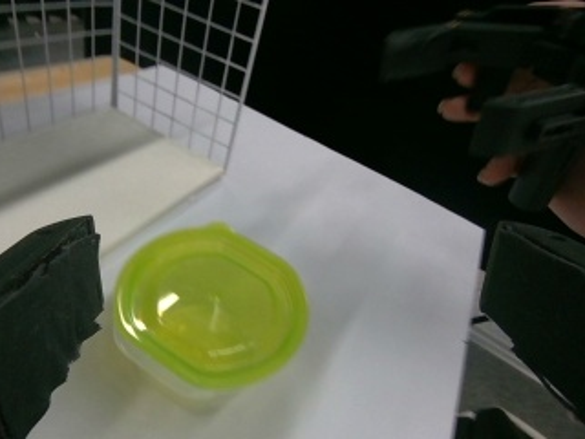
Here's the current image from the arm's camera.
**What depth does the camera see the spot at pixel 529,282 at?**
8.2 cm

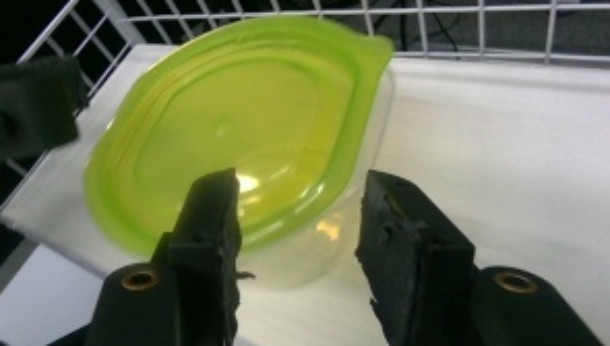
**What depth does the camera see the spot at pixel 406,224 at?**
8.2 cm

